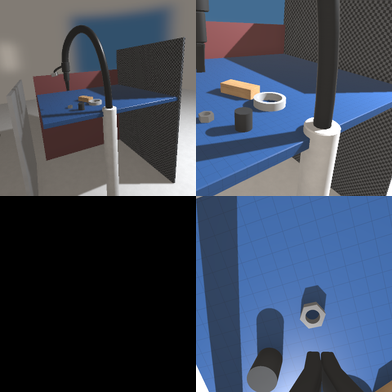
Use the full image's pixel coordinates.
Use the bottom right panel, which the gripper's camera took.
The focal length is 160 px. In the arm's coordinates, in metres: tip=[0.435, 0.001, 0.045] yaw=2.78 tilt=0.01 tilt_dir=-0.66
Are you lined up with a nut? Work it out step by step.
Nut: pixel (314, 321)
Spot straight below the gripper: (313, 311)
Gap right in the picture ≈ 0.001 m
Gap up in the picture ≈ -0.014 m
Picture right, in the arm's axes = (cos(yaw), sin(yaw)) = (cos(2.78), sin(2.78)) = (-0.935, 0.354)
Picture up, in the arm's axes = (-sin(yaw), cos(yaw)) = (-0.354, -0.935)
Move = gap right × picture right + gap up × picture up = 0.001 × (-0.935, 0.354) + (-0.014) × (-0.354, -0.935) = (0.004, 0.013) m
New position = tip + move = (0.435, 0.001) + (0.004, 0.013) = (0.439, 0.014) m
Length of the move = √(0.004² + 0.013²) = 0.014 m
Lined up (within 0.02 m)? 0.014 < 0.02, so yes
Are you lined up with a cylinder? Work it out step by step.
Cylinder: pixel (265, 370)
Spot straight below the gripper: (313, 311)
Gap right in the picture ≈ -0.064 m
Gap up in the picture ≈ -0.069 m
Picture right, in the arm's axes = (cos(yaw), sin(yaw)) = (cos(2.78), sin(2.78)) = (-0.935, 0.354)
Picture up, in the arm's axes = (-sin(yaw), cos(yaw)) = (-0.354, -0.935)
Move = gap right × picture right + gap up × picture up = -0.064 × (-0.935, 0.354) + (-0.069) × (-0.354, -0.935) = (0.084, 0.042) m
New position = tip + move = (0.435, 0.001) + (0.084, 0.042) = (0.519, 0.043) m
Length of the move = √(0.084² + 0.042²) = 0.094 m
Lined up (within 0.02 m)? 0.094 ≥ 0.02, so no
